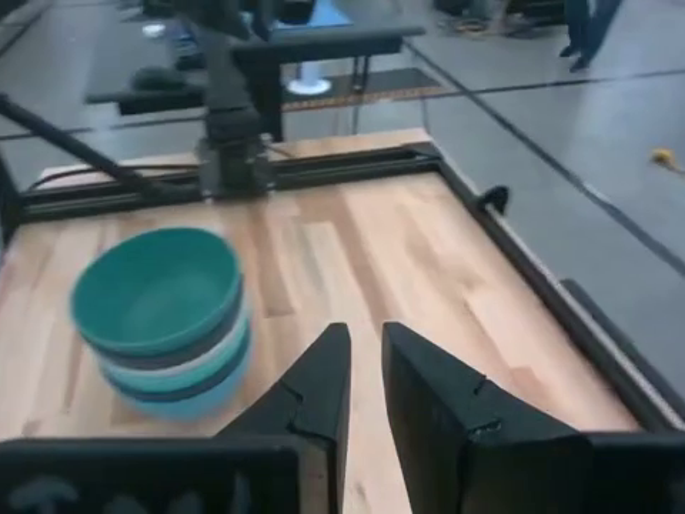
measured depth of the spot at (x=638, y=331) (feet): 5.8
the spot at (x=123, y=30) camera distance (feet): 4.3
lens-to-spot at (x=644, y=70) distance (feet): 13.2
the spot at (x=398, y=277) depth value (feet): 2.1
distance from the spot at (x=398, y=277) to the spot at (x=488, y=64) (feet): 13.1
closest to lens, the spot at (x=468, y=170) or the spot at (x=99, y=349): spot at (x=99, y=349)
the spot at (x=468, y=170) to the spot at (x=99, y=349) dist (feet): 8.4
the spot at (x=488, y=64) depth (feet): 13.4
